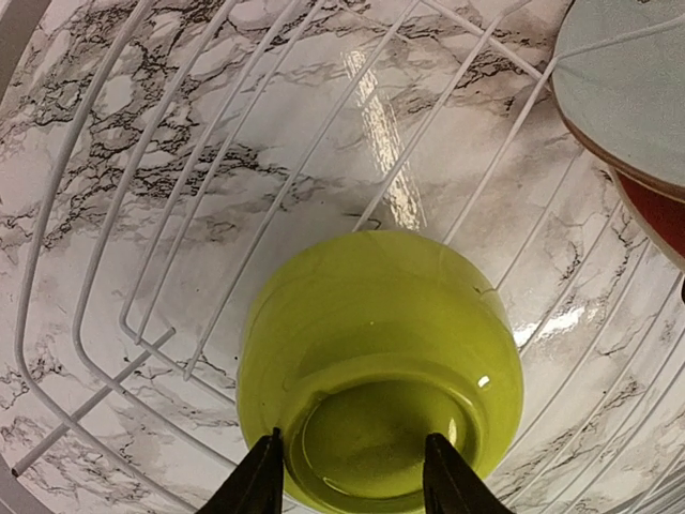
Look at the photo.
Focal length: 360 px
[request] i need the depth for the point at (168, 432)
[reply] 7.1 in.
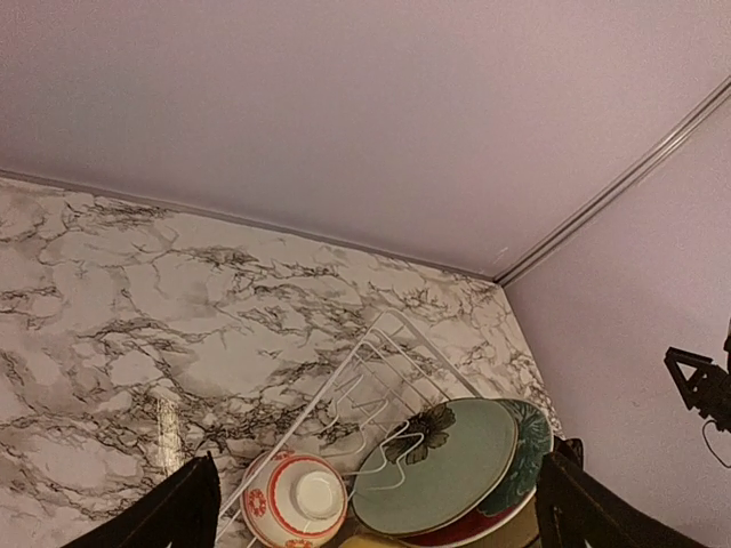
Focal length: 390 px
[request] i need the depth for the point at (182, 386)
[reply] 14.7 in.
